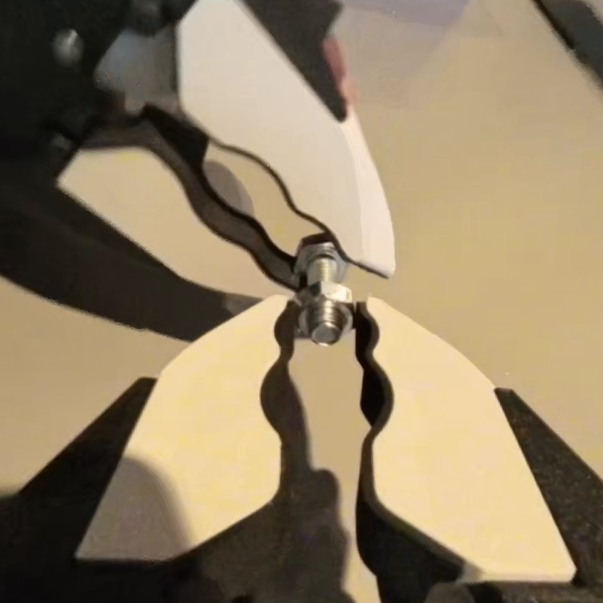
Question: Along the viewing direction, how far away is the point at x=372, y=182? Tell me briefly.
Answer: About 13.5 centimeters from the camera.

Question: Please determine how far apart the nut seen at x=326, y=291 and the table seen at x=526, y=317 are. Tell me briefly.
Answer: Best guess: 17.8 centimeters.

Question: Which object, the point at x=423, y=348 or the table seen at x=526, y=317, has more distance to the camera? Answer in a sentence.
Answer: The table seen at x=526, y=317 is further.

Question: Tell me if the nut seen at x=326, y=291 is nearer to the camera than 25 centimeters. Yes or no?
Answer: yes

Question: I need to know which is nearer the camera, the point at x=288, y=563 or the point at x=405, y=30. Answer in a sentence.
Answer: Pretty sure it's the point at x=288, y=563.

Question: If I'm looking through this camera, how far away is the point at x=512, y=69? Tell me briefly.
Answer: Roughly 42.9 centimeters.

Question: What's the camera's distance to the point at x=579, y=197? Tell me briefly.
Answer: Close to 34.8 centimeters.

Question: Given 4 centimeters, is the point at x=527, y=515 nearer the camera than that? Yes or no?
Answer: no

